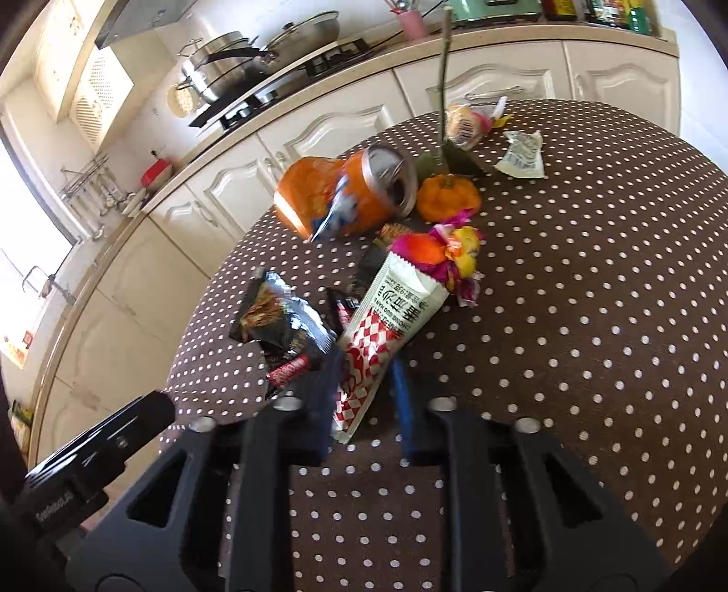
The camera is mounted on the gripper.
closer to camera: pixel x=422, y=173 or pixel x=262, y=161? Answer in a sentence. Pretty sure it's pixel x=422, y=173.
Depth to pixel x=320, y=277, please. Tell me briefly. 194 mm.
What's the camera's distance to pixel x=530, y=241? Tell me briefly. About 138 mm from the camera.
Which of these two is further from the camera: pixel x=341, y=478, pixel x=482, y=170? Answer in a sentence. Pixel x=482, y=170 sits farther back.
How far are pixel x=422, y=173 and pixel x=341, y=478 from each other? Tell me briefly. Roughly 193 mm in a straight line.
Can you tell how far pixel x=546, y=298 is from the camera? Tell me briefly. About 113 mm.
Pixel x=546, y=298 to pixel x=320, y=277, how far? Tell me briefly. Close to 143 mm.
